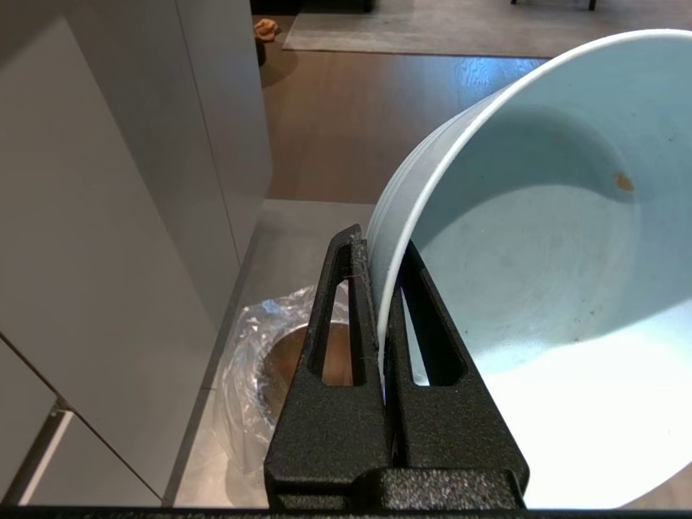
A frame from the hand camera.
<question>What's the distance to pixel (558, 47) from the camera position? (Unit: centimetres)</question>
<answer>Maybe 197.6 centimetres.</answer>
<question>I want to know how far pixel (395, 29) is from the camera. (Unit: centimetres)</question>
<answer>208.5 centimetres or so.</answer>
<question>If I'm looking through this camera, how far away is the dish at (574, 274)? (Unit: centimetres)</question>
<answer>22.1 centimetres from the camera.</answer>
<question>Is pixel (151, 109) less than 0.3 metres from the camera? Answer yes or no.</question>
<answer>no</answer>
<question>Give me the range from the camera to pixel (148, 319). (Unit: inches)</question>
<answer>Somewhere near 24.5 inches.</answer>
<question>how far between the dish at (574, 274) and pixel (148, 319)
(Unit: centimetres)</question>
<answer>approx 55.1 centimetres</answer>
